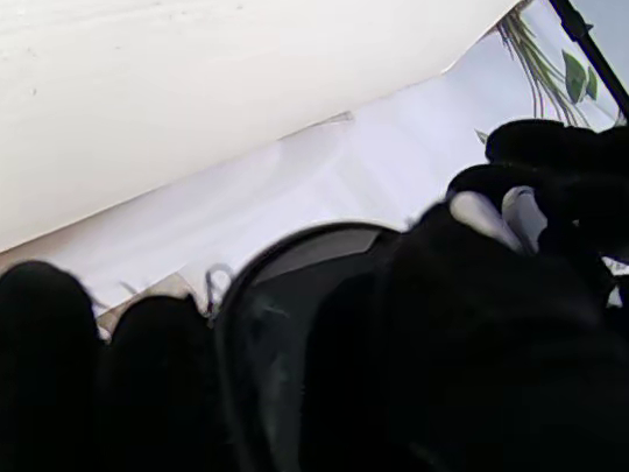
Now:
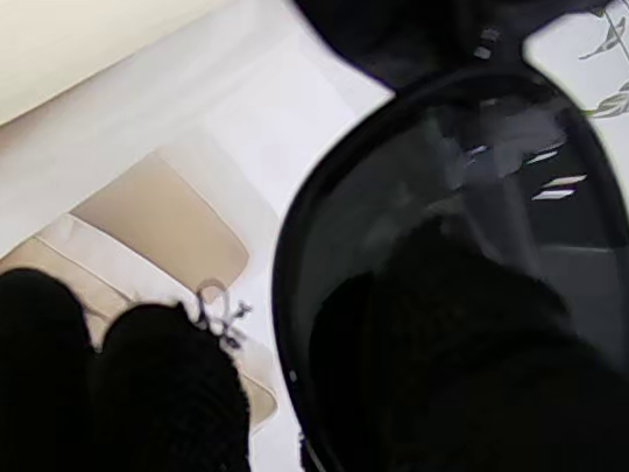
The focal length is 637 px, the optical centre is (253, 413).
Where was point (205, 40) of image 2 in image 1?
[233, 175]
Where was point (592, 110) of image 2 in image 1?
hidden
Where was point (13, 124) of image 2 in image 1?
[52, 235]
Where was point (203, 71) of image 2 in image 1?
[229, 202]
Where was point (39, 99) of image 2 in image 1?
[78, 216]
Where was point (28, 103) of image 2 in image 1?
[68, 218]
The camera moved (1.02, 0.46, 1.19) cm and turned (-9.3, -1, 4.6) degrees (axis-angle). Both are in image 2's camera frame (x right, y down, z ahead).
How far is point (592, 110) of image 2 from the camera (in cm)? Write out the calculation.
Match in image 1: hidden, so can't triangulate
Estimated depth ≈ 69.6 cm
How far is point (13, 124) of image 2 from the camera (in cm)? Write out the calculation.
Match in image 1: (52, 235)
Lens distortion: small
Without the rotation = (52, 235) rotated by (9.3, 1, -4.6) degrees = (34, 136)
Disparity in x = 34 − 13 = 21 px
Pixels from centre = 34 − 253 = -219 px
Depth = (focal length × move right − pixels from centre × move ahead) / disparity = (637 × 1.02 − (-219) × 1.19) / 21 = (649.74 − (-260.61)) / 21 = 910.35 / 21 = 43.4 cm
